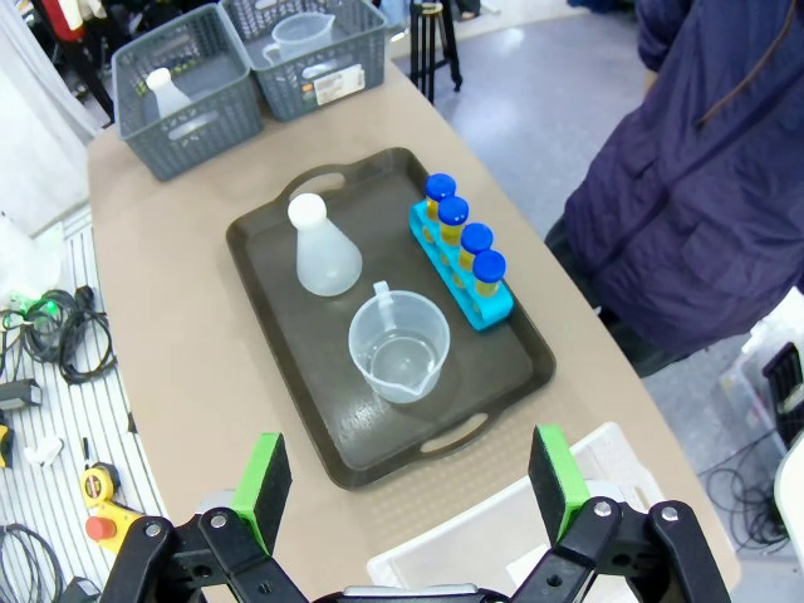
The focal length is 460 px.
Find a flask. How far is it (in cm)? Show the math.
Pixel: (322, 250)
Edges: (296, 248), (350, 240)
Apparent size = √((350 - 296)² + (248 - 240)²) = 55 px
Actual size ≈ 6.4 cm
Depth = focal length · actual size / apparent size = 460 · 6.4 / 55 = 53.5 cm
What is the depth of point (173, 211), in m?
0.643
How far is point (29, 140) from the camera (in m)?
1.281
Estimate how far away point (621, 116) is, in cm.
189.6
